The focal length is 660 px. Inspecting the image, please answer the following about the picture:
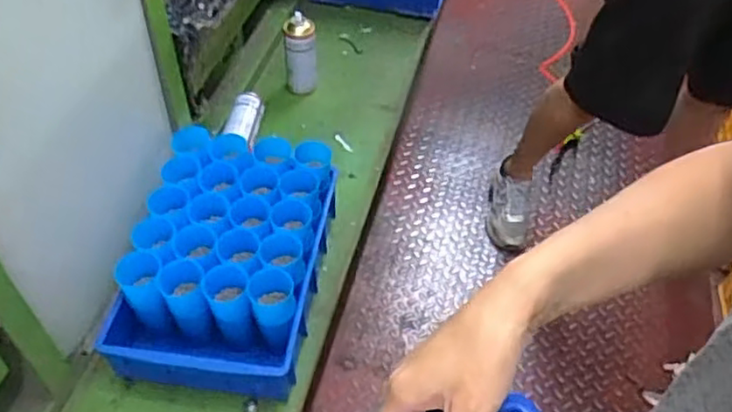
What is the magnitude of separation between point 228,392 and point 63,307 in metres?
0.275

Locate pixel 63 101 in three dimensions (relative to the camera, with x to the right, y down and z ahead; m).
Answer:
(-0.418, -0.145, 0.918)

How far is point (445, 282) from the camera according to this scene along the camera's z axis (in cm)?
155.1

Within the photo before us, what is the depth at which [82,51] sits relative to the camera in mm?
903

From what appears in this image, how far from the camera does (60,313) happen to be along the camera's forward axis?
0.976m

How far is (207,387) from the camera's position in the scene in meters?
0.946

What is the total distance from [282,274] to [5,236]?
1.228 ft

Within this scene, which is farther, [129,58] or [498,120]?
[498,120]

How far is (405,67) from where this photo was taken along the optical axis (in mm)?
1464

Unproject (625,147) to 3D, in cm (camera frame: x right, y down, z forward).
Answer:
(71.5, -16.1, 179.2)

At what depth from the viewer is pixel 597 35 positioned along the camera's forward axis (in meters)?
1.140

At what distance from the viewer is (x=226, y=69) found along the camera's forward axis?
4.325ft

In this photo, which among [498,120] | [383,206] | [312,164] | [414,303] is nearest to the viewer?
[312,164]

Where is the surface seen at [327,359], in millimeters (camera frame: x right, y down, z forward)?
(-82, 326, 1404)

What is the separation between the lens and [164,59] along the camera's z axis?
1.027m

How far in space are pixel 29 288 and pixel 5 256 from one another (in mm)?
57

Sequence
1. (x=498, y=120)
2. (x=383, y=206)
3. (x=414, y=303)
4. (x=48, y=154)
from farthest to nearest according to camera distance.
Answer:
1. (x=498, y=120)
2. (x=383, y=206)
3. (x=414, y=303)
4. (x=48, y=154)

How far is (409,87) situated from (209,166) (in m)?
0.562

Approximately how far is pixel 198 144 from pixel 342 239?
28.2 cm

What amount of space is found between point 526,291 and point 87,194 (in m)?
0.797

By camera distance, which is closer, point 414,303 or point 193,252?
point 193,252

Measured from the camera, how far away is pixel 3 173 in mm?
883

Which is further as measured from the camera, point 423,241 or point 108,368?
point 423,241
